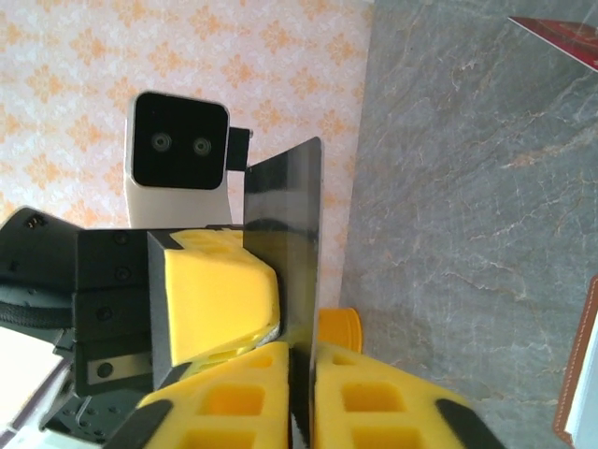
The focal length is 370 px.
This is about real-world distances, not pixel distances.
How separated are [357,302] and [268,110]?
37.5cm

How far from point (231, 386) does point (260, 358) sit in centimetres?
1.1

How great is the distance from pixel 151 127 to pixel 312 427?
0.446ft

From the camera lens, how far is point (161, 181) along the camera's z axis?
165 mm

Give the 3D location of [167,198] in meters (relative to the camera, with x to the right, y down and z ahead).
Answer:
(-0.063, -0.011, 0.169)

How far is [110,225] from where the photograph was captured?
2.117ft

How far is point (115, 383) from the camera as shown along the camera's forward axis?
0.149m

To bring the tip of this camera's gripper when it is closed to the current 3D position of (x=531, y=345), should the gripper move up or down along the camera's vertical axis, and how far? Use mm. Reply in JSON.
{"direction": "down", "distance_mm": 52}

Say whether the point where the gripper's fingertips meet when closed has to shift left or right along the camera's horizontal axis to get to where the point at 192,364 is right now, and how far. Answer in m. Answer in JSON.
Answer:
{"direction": "left", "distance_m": 0.032}

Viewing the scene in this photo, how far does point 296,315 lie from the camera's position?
8.7 centimetres

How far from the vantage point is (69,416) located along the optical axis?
23.5 centimetres

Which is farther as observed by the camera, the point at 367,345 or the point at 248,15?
the point at 248,15

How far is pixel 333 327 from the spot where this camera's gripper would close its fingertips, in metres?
0.484

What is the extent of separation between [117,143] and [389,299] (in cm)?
51.7

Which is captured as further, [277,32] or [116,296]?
[277,32]

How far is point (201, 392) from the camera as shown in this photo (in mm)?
66

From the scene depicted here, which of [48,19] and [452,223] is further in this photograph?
[48,19]

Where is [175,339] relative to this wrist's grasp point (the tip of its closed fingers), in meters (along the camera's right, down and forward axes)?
(-0.037, -0.001, 0.012)

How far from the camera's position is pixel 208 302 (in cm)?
10.2

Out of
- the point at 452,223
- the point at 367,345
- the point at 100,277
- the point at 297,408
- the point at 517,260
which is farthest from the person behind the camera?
the point at 367,345

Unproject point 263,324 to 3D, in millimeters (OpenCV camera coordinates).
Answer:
(-10, 27, 96)

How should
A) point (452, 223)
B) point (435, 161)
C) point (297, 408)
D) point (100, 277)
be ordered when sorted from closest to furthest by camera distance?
point (297, 408)
point (100, 277)
point (452, 223)
point (435, 161)

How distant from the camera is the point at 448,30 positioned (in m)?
0.386

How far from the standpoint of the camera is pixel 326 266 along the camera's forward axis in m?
0.737

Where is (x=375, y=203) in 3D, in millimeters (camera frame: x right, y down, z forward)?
(107, -27, 542)

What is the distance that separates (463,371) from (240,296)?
29.6cm

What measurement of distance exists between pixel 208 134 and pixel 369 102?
47.7 cm
